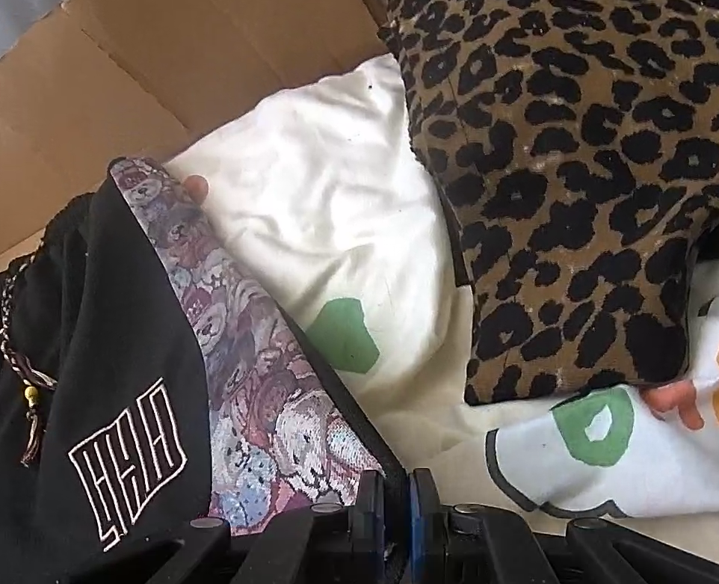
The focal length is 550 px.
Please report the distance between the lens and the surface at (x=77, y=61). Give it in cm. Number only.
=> 46.9
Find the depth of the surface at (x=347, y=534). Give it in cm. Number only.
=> 9.4
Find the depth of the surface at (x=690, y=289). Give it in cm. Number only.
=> 20.4
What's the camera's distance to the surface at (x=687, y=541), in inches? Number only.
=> 5.9
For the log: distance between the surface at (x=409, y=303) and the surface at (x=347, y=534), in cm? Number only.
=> 17.3
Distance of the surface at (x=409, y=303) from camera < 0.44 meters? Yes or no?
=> Yes.
